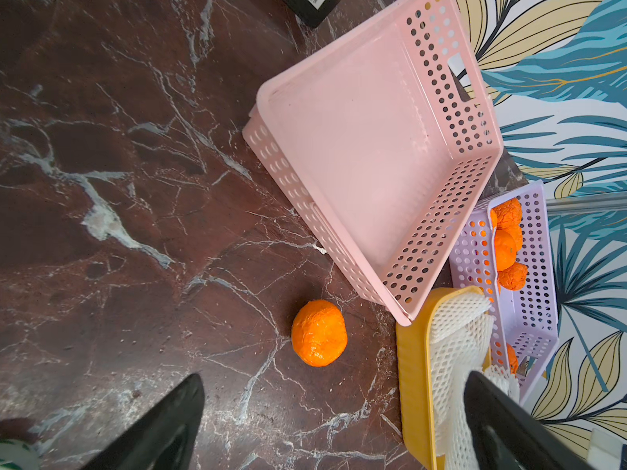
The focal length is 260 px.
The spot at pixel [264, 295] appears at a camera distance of 0.28 m.
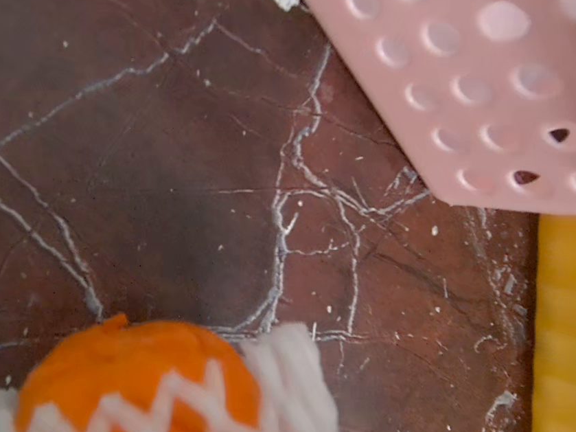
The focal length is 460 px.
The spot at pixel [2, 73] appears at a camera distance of 0.10 m.
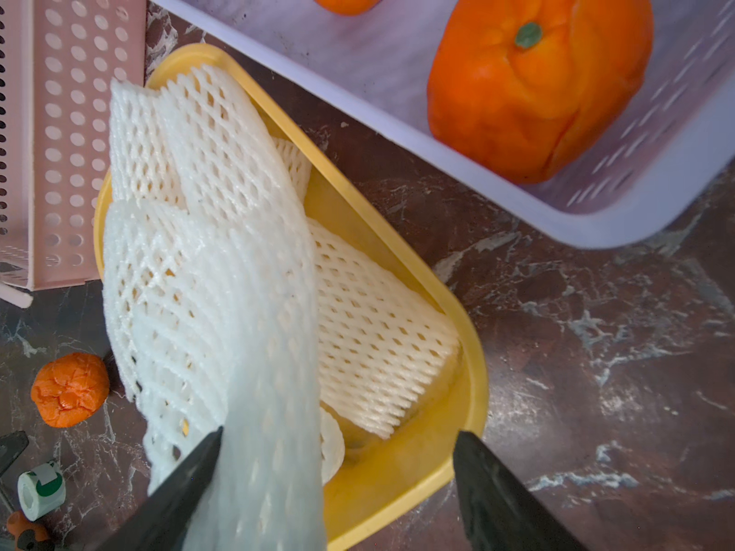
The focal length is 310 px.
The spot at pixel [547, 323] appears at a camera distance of 0.17 m.
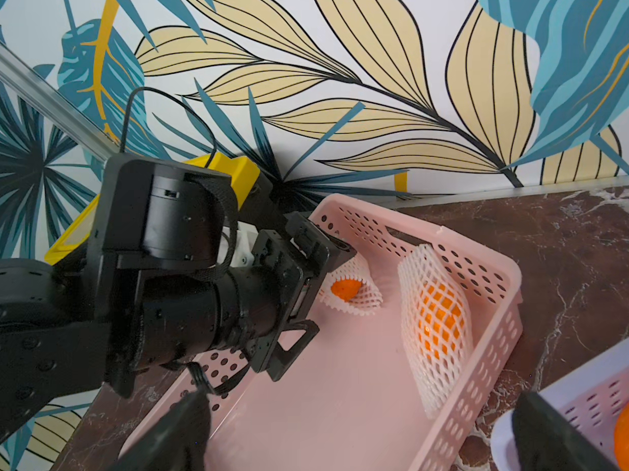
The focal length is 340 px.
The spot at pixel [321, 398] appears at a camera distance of 0.38 m.
